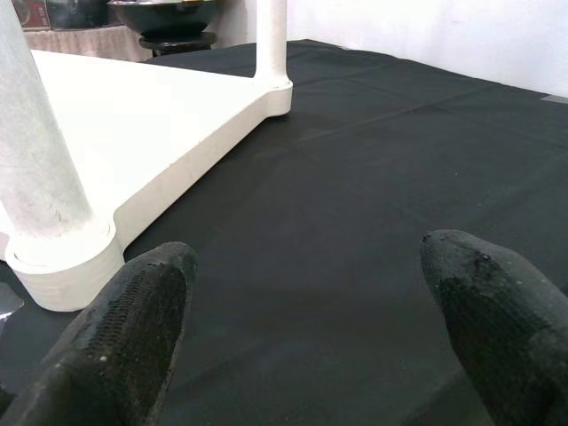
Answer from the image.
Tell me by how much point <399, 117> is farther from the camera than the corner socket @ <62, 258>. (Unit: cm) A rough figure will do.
29
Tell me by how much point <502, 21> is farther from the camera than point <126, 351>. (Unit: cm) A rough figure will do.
55
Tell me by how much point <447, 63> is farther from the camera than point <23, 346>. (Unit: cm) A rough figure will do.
52
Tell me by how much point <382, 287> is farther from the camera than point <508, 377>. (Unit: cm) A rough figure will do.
16
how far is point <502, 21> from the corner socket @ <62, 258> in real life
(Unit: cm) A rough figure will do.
72
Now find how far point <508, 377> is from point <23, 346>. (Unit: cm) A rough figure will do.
22
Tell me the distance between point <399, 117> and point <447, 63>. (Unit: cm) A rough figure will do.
32
